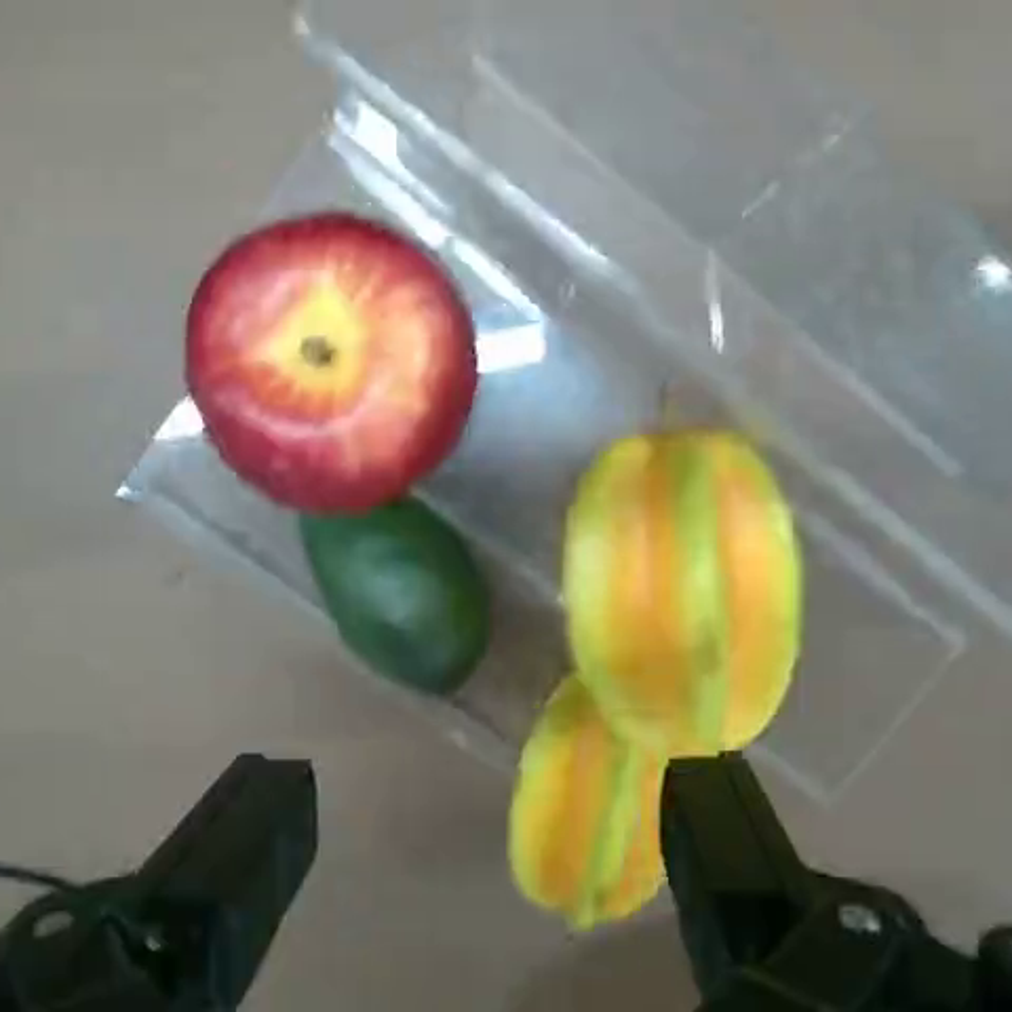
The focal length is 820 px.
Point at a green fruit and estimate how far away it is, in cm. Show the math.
Location: (397, 574)
Opposite edges: (334, 620), (475, 565)
Size in pixels = √((475 − 334)² + (620 − 565)²) = 151 px
Physical size ≈ 5.5 cm
Depth = focal length × physical size ÷ size in pixels = 820 × 5.5 ÷ 151 = 29.9 cm
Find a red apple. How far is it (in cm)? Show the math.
Location: (332, 332)
Opposite edges: (331, 213), (331, 511)
Size in pixels = 511 − 213 = 298 px
Physical size ≈ 7.5 cm
Depth = focal length × physical size ÷ size in pixels = 820 × 7.5 ÷ 298 = 20.6 cm
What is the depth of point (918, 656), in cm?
39.4
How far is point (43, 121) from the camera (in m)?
0.33
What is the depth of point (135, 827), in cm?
37.6
